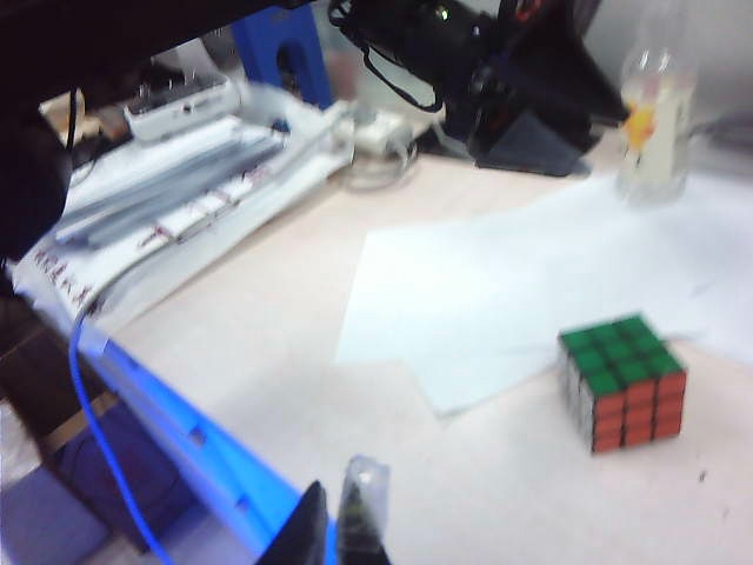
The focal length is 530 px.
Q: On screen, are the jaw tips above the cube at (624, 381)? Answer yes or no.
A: no
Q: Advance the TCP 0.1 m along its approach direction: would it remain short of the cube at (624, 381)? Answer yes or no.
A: yes
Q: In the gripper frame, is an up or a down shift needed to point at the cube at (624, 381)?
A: down
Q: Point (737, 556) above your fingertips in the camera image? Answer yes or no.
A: no
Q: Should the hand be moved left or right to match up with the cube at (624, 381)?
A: right
